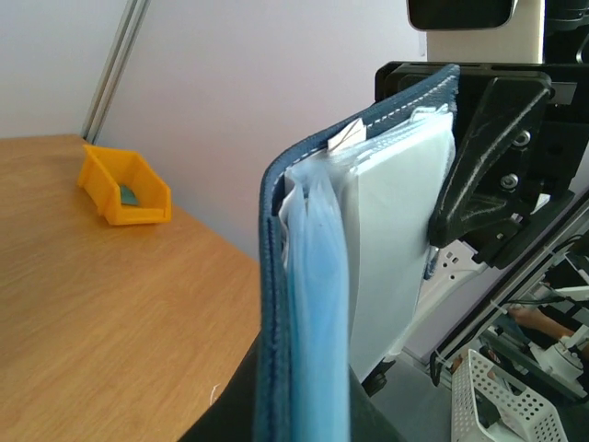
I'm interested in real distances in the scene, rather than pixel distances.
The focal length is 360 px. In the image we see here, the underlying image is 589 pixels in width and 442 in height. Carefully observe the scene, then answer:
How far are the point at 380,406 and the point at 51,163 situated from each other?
79.2 cm

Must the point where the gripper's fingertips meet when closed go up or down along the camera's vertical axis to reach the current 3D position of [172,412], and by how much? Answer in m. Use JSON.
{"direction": "down", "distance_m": 0.206}

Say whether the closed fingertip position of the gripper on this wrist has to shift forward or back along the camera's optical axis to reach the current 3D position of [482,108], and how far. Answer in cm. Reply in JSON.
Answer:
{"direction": "forward", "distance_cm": 4.8}

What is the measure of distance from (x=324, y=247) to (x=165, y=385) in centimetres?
47.8

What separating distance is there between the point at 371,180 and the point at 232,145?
76.9 cm

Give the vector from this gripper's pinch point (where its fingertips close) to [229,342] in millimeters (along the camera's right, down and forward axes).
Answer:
(-102, 169, 494)

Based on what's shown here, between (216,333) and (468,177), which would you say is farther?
(216,333)

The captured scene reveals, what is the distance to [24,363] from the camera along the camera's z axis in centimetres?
39.8

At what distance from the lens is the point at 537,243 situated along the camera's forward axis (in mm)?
729

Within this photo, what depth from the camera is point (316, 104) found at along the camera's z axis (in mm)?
761

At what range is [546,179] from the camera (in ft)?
0.565

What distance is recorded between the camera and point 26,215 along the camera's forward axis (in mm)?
572

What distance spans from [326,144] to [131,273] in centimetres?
58.4

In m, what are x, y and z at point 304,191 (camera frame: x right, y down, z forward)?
(0.003, -0.006, 0.083)

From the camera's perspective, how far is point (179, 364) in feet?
1.658

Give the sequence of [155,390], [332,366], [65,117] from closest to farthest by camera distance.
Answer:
[332,366] → [155,390] → [65,117]

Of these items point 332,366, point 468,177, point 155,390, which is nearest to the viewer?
point 332,366

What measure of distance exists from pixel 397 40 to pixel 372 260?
0.709 metres

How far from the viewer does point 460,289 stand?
2.614ft

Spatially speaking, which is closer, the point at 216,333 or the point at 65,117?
the point at 216,333

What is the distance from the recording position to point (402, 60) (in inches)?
27.62

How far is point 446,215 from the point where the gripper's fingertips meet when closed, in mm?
72

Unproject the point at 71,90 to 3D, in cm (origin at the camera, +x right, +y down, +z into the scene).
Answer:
(-48.3, -28.0, 78.2)

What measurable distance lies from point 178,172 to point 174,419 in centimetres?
58.3

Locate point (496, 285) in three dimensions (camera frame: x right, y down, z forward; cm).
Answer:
(44.1, 14.5, 77.0)

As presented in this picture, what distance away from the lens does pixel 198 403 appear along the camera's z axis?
0.471 meters

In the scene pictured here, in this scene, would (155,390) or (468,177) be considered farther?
(155,390)
